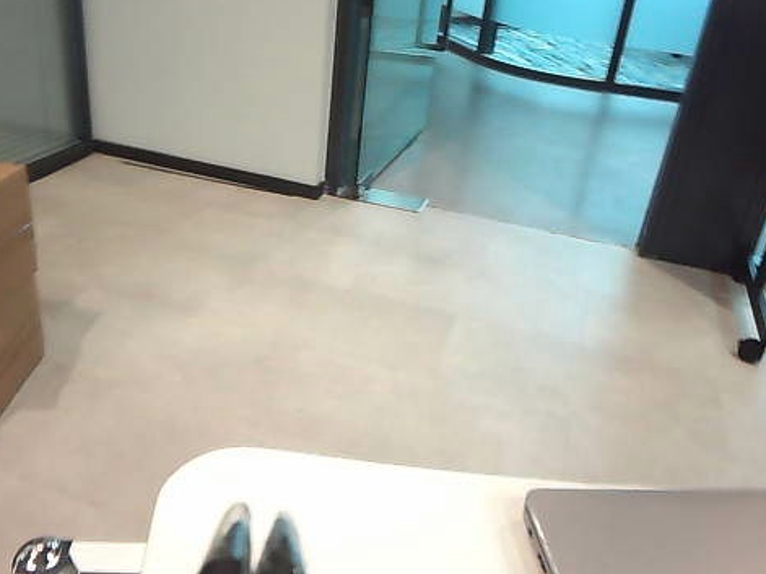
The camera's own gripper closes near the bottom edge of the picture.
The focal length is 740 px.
For alignment with the silver laptop, the direction of travel is right.
To line up on the silver laptop, the camera view shows the gripper should go down.
The silver laptop lies ahead of the gripper tips, along the gripper axis, by 18.6 centimeters.
